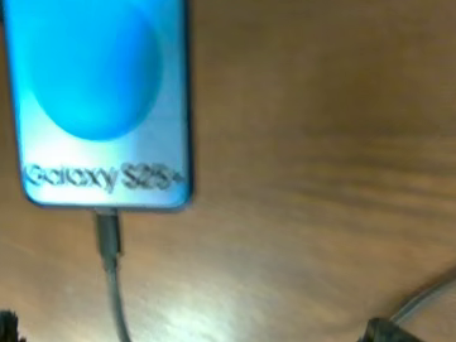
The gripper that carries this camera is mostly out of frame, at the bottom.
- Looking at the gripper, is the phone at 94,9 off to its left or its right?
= left
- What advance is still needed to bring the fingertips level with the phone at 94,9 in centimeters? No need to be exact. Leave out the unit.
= 9
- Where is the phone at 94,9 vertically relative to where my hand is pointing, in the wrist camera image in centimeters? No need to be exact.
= up 7
